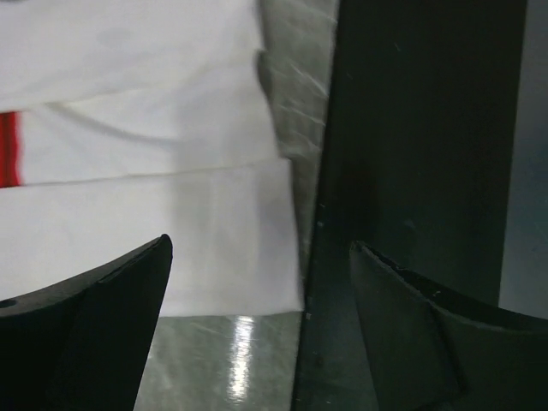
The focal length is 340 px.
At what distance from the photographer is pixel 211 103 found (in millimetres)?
250

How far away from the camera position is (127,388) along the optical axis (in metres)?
0.107

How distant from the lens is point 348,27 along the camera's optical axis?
23.3 cm

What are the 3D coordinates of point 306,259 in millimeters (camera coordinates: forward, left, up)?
(233, -24, -36)

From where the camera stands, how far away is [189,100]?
0.831ft

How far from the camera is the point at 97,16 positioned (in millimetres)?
271

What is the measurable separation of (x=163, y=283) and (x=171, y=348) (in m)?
0.133

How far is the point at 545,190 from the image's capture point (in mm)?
208

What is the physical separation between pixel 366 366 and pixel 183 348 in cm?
13.1

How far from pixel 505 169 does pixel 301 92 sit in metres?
0.142

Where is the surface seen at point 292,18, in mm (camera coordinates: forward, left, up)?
(242, -14, 138)

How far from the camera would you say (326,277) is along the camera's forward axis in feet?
0.752

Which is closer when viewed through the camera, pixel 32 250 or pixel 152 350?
pixel 152 350

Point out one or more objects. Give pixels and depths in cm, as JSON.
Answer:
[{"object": "dark strip", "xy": [411, 128], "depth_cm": 22.2}]

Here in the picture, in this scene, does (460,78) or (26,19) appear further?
(26,19)

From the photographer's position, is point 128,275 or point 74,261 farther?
point 74,261

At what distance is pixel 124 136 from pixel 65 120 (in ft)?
0.189

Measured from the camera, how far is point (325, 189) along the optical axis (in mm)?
232
